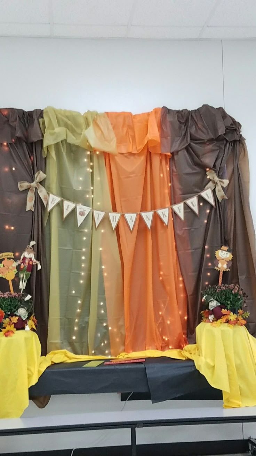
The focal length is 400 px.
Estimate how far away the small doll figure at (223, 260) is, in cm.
283.0
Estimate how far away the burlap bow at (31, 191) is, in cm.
286.9
